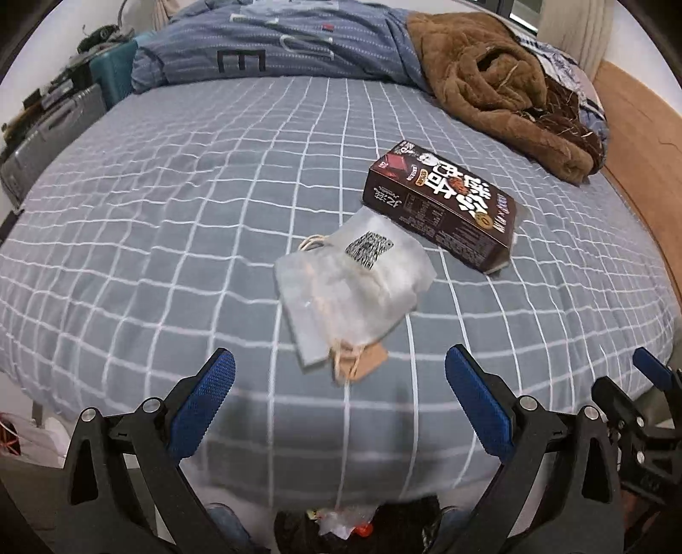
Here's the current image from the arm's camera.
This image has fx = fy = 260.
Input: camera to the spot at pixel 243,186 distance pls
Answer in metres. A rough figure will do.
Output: 0.27 m
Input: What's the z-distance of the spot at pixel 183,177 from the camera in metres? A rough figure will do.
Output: 0.27 m
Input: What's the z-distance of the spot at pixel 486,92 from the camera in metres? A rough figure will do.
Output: 0.46 m
